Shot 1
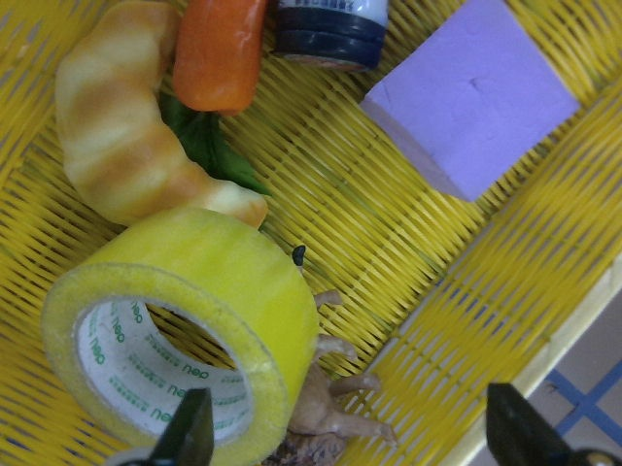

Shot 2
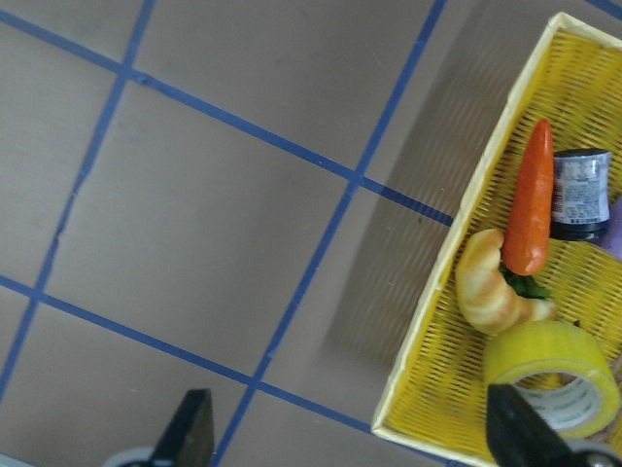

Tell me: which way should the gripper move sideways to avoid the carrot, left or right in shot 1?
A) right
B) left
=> A
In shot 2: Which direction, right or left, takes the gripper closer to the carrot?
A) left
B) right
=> B
